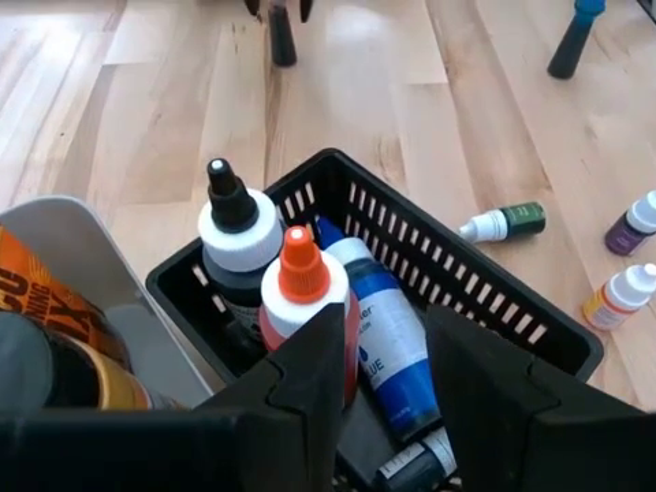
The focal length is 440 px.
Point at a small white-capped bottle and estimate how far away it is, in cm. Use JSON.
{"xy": [625, 293], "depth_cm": 20.3}
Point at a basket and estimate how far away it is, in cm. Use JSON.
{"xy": [448, 275], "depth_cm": 20.8}
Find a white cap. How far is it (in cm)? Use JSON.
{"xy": [652, 209], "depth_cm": 22.1}
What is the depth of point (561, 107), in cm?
32.5
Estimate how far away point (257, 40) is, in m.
0.376
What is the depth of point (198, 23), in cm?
39.1
